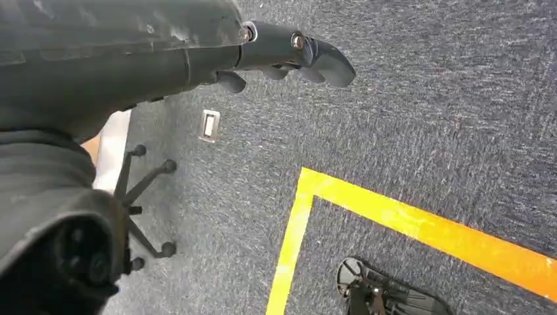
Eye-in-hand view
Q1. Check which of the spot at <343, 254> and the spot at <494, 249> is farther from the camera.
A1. the spot at <343, 254>

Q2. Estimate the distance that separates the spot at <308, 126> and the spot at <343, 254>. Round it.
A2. 12 inches

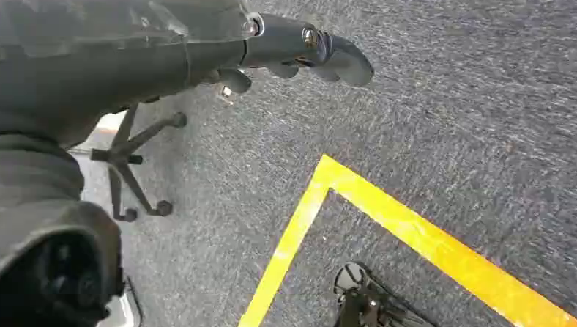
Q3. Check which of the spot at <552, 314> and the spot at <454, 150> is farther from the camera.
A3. the spot at <454, 150>

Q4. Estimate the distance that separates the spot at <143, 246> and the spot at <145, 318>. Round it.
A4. 11 inches

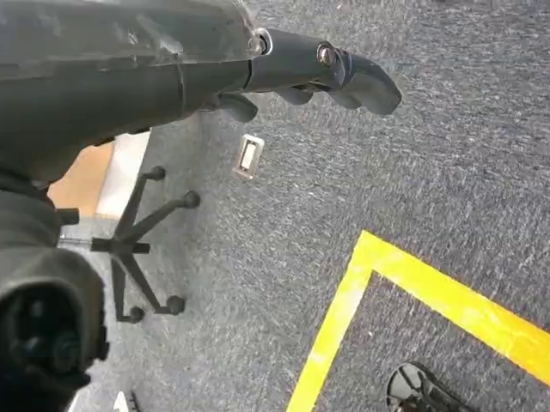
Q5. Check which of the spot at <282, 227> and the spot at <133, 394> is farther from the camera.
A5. the spot at <133, 394>

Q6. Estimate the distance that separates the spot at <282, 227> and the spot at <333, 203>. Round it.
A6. 6 inches

